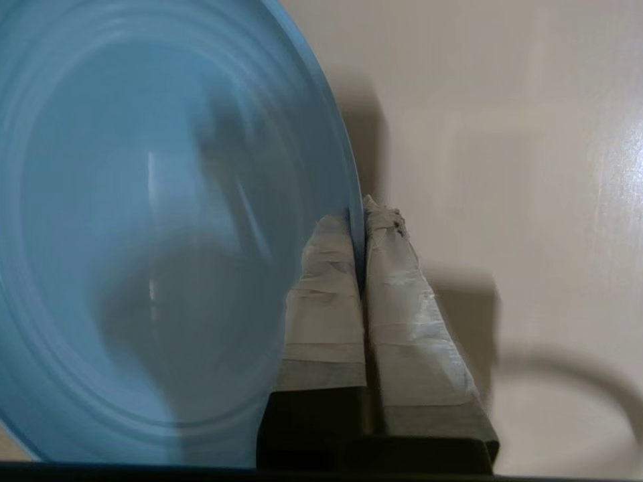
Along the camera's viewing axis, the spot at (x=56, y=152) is 176 millimeters out.
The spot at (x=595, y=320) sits 171 millimeters from the camera.
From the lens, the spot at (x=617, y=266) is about 165 millimeters away.
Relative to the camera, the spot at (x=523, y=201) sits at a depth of 172 millimeters.
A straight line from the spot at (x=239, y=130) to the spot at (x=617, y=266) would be 154 millimeters long.
